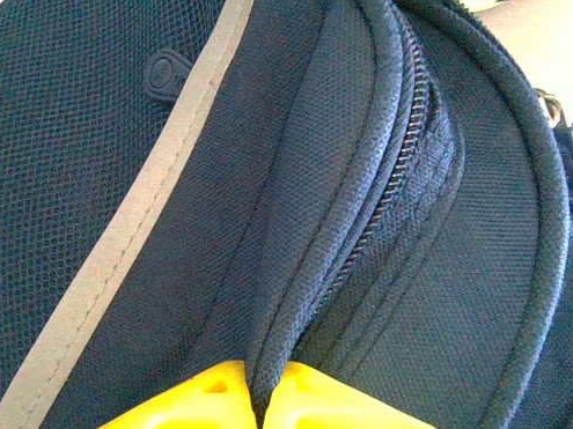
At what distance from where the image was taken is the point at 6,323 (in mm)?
99

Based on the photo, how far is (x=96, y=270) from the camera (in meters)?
0.097

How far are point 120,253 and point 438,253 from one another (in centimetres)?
7.0

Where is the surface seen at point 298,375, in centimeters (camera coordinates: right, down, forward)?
(0.2, 3.0, 8.3)

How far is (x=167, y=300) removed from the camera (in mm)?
98

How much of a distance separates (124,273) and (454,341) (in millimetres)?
72

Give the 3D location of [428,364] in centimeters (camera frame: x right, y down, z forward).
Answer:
(3.0, 3.2, 9.8)

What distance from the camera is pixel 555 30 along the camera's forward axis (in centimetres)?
25.6

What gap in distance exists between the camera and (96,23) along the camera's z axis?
117 millimetres

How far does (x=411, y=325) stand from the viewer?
9.8 cm

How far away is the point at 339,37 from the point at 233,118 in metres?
0.028

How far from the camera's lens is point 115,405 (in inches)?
3.81

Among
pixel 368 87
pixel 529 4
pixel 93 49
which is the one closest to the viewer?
pixel 368 87

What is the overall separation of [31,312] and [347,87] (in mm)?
84

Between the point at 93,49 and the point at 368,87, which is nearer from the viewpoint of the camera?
the point at 368,87

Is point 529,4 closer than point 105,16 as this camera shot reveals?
No

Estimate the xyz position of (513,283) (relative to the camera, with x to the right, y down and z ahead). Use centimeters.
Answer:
(4.9, 1.5, 10.2)

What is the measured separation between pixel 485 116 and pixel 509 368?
0.058 m

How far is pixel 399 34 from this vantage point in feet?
0.289

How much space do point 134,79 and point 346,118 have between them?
0.191 feet

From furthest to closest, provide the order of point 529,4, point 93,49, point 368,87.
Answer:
point 529,4
point 93,49
point 368,87

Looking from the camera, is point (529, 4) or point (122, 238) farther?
point (529, 4)

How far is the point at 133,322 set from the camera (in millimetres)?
97
